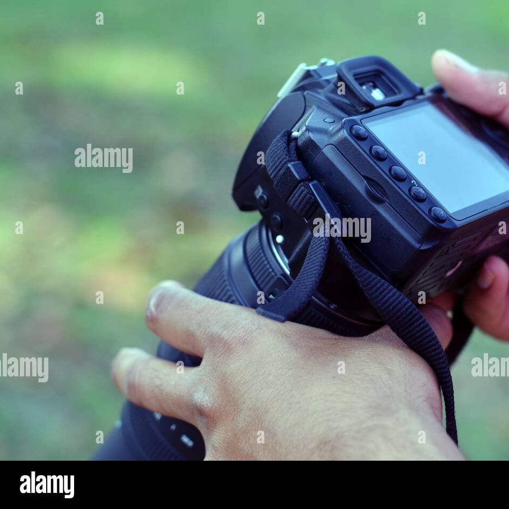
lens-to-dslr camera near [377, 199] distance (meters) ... 0.432
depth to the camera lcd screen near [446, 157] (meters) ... 0.473
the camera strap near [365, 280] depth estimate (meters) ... 0.423
